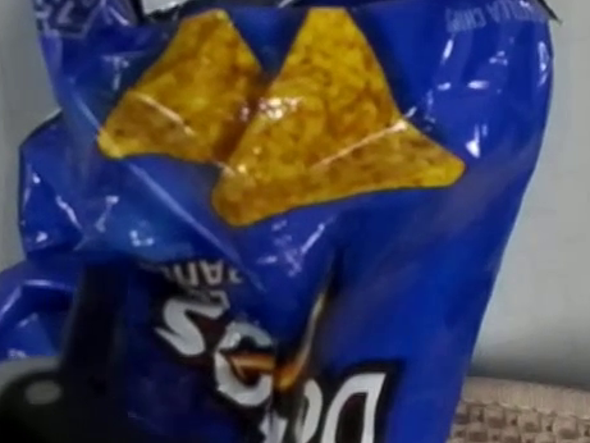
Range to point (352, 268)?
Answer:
16.8 cm
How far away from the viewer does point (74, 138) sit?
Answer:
15.7 cm
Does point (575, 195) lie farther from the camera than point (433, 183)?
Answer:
yep
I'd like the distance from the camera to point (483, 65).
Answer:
18.2 cm
